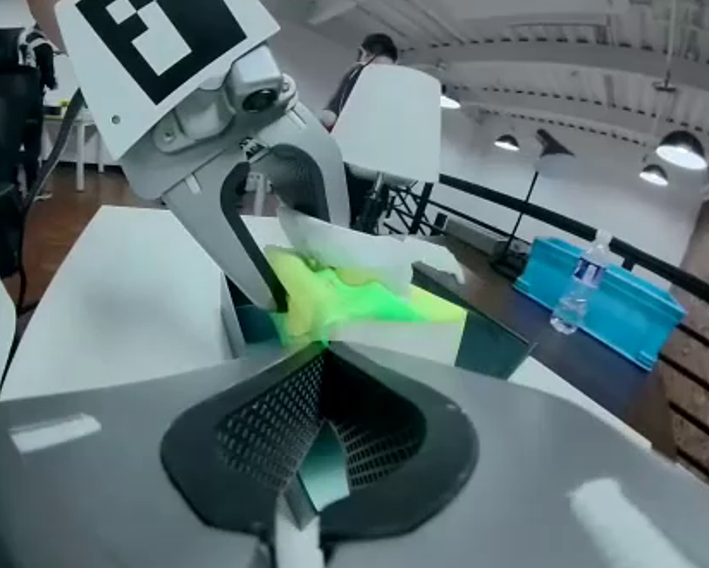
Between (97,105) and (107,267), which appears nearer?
(97,105)

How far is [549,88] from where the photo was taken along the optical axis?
112.57 inches

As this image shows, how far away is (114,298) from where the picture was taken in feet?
0.769

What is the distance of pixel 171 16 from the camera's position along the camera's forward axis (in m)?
0.049

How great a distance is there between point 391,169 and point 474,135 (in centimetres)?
585.1

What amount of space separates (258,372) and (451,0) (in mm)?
3111

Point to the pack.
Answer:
(348,296)

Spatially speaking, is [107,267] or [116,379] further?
[107,267]

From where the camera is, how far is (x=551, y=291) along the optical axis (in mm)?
602

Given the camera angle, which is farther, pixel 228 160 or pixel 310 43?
pixel 310 43

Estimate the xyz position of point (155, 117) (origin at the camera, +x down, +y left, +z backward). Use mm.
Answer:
(-59, 76, -68)

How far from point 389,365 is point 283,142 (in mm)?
124

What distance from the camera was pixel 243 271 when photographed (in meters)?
0.133

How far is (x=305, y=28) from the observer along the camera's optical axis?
251.9 centimetres

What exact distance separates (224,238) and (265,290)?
3.7cm

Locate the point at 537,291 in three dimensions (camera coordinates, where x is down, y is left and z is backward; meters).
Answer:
(0.040, -0.478, -0.632)

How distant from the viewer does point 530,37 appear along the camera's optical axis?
6.317 ft

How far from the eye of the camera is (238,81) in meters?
0.077
